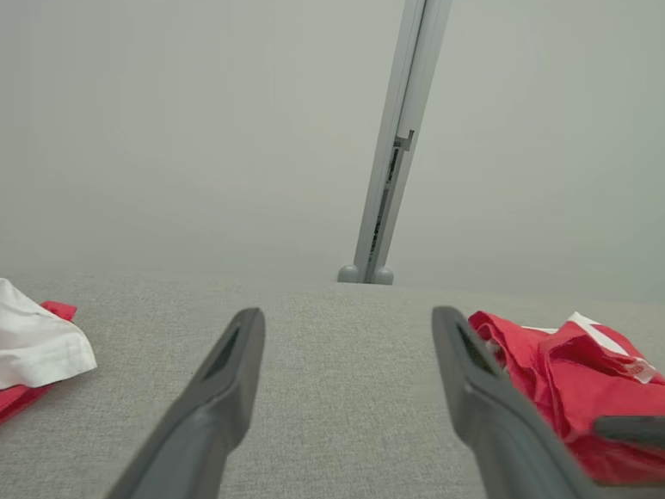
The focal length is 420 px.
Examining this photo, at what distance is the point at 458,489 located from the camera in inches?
8.82

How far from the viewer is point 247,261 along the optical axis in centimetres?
78.6

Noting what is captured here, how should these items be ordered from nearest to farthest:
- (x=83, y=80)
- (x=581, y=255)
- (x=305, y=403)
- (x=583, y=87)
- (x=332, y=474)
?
(x=332, y=474) < (x=305, y=403) < (x=83, y=80) < (x=583, y=87) < (x=581, y=255)

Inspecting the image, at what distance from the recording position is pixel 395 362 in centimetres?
32.7

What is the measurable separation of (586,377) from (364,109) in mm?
564

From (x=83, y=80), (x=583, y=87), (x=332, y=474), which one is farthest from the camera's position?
(x=583, y=87)

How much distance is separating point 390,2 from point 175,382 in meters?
0.63

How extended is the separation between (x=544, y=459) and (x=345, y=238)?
739 millimetres

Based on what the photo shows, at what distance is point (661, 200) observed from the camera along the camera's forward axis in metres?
0.87

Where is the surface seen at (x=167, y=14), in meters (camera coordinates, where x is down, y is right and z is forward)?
(-0.325, -0.228, 0.621)

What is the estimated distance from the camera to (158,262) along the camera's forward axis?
0.75 m

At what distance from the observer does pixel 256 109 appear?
2.257ft

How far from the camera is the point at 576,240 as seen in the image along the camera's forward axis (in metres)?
0.88

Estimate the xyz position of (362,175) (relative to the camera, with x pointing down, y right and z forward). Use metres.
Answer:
(-0.130, 0.054, 0.756)

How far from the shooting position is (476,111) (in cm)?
73.9

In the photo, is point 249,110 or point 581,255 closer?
point 249,110

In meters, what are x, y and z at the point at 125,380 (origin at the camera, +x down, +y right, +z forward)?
(0.084, -0.133, 0.269)

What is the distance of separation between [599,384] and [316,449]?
0.600ft

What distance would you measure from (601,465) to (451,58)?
25.29 inches

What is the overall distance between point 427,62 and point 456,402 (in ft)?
2.34

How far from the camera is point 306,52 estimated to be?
0.67 m

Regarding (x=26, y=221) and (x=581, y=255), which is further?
(x=581, y=255)

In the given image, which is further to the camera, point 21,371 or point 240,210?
point 240,210
